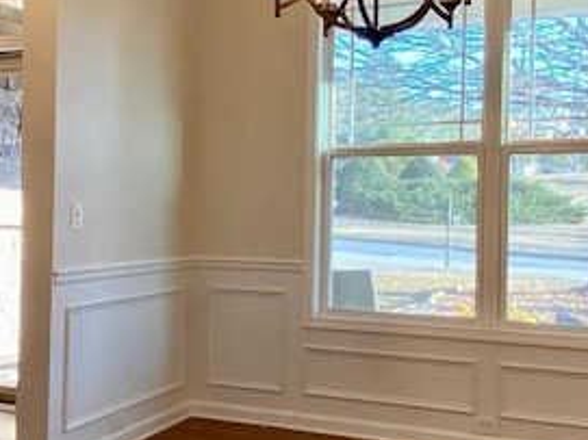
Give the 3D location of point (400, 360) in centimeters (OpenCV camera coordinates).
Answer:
(54, 72, 423)

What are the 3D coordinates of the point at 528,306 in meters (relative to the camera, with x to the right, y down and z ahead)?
(1.13, 0.42, 4.03)

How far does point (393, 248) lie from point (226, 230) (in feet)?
3.09

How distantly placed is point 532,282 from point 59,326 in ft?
7.32

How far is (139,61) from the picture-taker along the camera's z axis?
4.12 m

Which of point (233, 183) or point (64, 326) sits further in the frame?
point (233, 183)

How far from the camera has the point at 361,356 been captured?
4.30 metres

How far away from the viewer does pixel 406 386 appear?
13.8 feet

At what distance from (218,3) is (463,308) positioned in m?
2.11

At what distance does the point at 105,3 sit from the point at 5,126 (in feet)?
5.00

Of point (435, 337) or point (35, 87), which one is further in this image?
point (435, 337)

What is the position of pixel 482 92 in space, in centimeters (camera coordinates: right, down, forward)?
(92, -63, 408)

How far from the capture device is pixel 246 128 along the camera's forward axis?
452 cm

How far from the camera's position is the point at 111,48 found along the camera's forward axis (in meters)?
3.88

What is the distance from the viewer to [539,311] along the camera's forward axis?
4.02m

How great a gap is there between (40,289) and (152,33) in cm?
149

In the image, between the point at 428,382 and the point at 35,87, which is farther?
the point at 428,382

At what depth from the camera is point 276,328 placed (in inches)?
176

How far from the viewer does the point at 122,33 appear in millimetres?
3962

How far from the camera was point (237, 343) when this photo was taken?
4560mm

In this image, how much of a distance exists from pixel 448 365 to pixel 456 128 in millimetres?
1178
